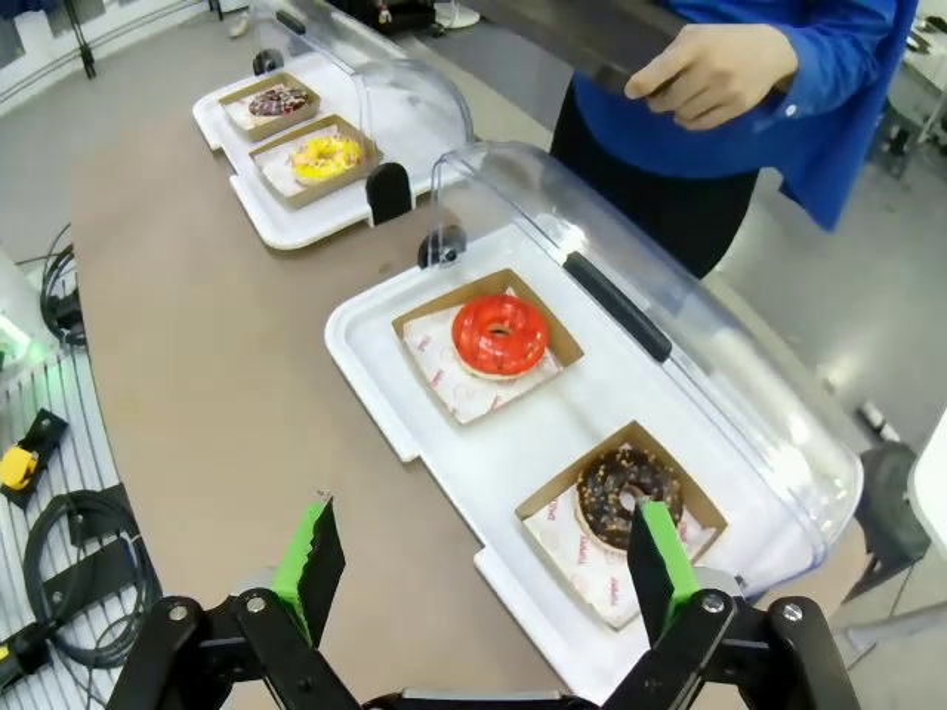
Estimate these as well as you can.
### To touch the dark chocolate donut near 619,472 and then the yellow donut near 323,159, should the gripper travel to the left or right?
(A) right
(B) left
B

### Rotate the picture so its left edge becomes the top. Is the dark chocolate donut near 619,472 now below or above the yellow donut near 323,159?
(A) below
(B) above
A

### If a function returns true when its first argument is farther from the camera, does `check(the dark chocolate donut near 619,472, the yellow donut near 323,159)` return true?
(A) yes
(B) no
B

